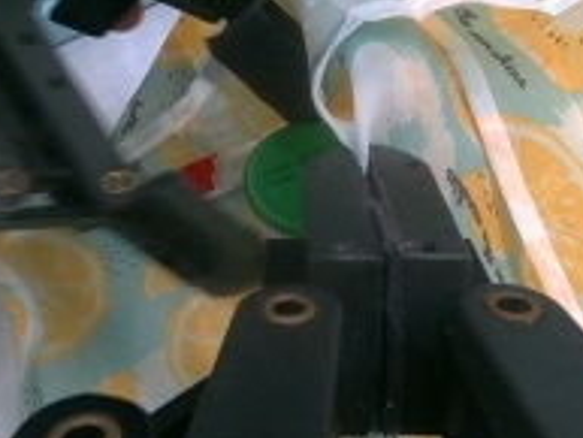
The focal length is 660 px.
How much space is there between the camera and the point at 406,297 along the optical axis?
8.0cm

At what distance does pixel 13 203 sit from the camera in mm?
122

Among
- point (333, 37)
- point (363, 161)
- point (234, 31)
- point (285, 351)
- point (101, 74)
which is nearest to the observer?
point (285, 351)

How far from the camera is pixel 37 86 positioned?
12.6cm

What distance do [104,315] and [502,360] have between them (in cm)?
17.9

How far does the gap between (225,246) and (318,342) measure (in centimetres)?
8.0

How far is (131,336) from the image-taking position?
0.718 ft

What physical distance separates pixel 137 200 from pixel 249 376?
78mm

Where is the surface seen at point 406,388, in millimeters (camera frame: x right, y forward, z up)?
(14, 81, -20)

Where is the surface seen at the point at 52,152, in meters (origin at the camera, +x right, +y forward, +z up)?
(-0.047, 0.130, 0.013)

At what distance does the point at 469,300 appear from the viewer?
0.246 feet

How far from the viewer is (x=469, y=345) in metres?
0.070

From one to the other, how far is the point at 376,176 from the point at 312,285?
1.20 inches

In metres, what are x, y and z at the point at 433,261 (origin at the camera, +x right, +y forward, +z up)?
(0.017, 0.080, -0.005)

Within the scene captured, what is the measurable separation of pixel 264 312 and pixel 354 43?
96 mm

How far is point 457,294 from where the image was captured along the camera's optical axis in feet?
0.259

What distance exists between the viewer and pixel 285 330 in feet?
0.227

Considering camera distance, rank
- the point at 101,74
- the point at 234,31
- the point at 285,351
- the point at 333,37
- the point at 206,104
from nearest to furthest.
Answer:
the point at 285,351, the point at 333,37, the point at 234,31, the point at 206,104, the point at 101,74

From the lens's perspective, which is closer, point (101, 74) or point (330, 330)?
point (330, 330)

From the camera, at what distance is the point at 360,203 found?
0.095 m

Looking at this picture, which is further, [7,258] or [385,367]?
[7,258]

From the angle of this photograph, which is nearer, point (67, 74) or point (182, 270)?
point (67, 74)

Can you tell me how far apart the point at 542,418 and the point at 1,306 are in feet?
0.679
